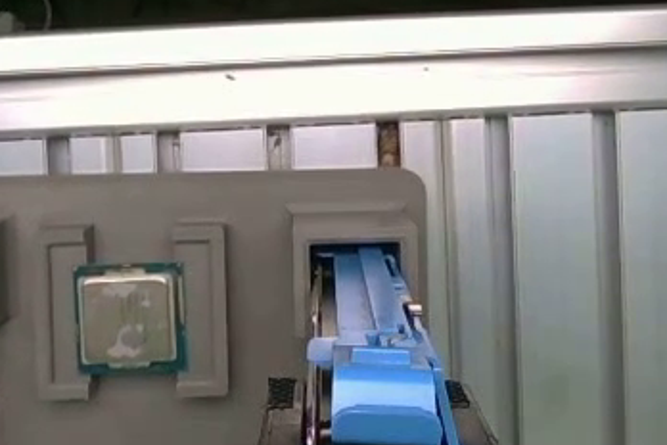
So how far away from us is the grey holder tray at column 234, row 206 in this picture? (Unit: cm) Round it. 27cm
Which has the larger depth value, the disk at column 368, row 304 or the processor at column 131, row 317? the processor
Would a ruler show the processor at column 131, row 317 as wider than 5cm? no
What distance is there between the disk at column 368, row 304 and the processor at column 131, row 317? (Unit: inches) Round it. 4in
